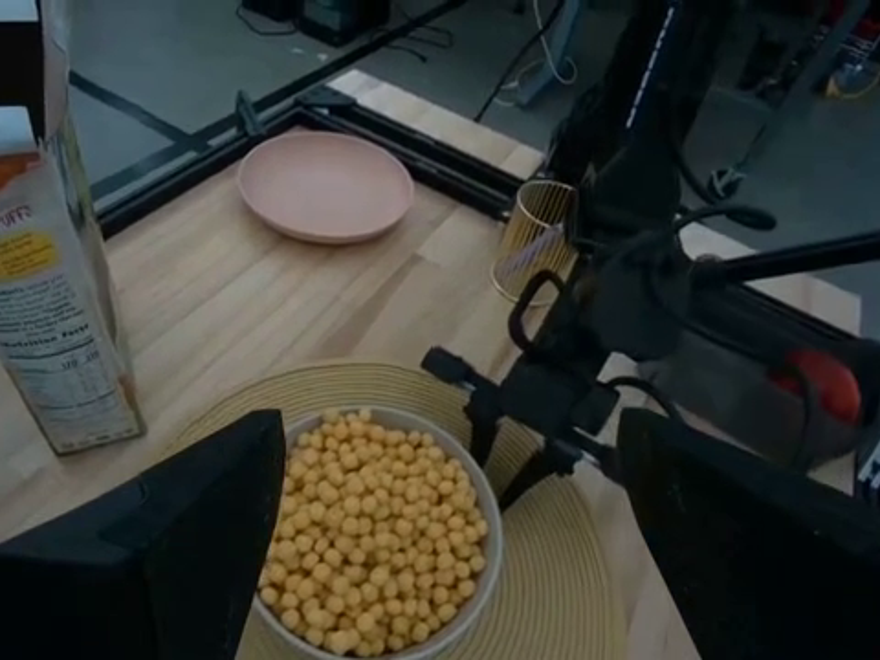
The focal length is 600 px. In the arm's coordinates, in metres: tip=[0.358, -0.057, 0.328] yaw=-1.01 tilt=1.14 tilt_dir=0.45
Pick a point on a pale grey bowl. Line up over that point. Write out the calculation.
Pale grey bowl: at (393, 418)
Where the gripper would land: below the picture
Offset right in the picture ≈ 0.036 m
Offset up in the picture ≈ 0.197 m
Picture right, in the arm's axes = (cos(yaw), sin(yaw)) = (cos(-1.01), sin(-1.01)) = (0.532, -0.847)
Picture up, in the arm's axes = (-sin(yaw), cos(yaw)) = (0.847, 0.532)
Move = offset right * picture right + offset up * picture up = 0.036 * (0.532, -0.847) + 0.197 * (0.847, 0.532) = (0.186, 0.074) m
New position = tip + move = (0.358, -0.057) + (0.186, 0.074) = (0.544, 0.017) m
Distance to move = sqrt(0.186^2 + 0.074^2) = 0.200 m
Already lined up (within 0.02 m)? 0.200 >= 0.02, so no
